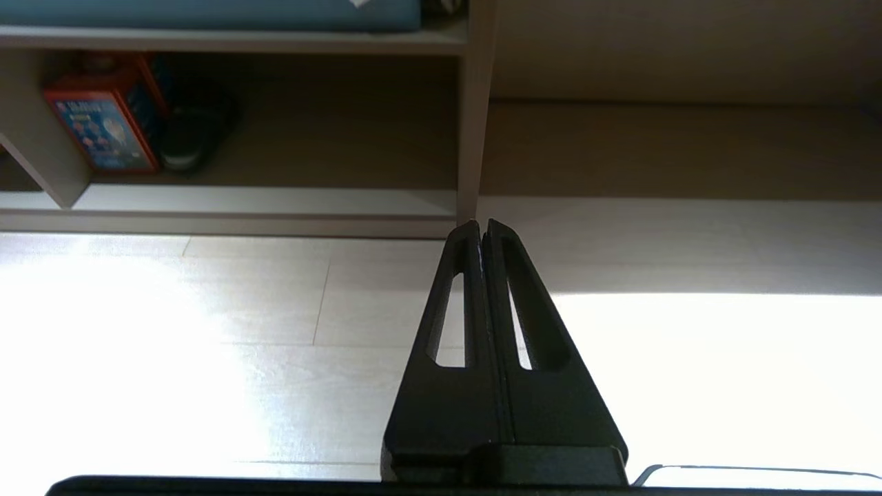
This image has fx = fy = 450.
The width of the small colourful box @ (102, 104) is 6.6 inches.
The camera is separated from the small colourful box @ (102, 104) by 32.9 inches.
